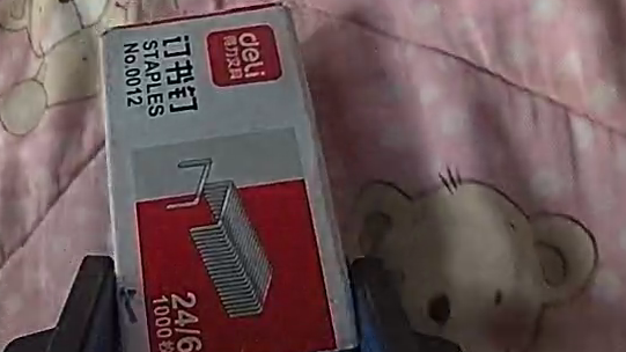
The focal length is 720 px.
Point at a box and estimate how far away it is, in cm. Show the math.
Location: (225, 226)
Opposite edges: (111, 215), (327, 184)
Apparent span = √((327 − 111)² + (215 − 184)²) = 218 px
Actual span ≈ 3.6 cm
Distance from the camera = focal length × actual span / apparent span = 720 × 3.6 / 218 = 11.9 cm
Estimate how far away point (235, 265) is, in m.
0.110
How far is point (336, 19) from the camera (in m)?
0.147
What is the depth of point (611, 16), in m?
0.118
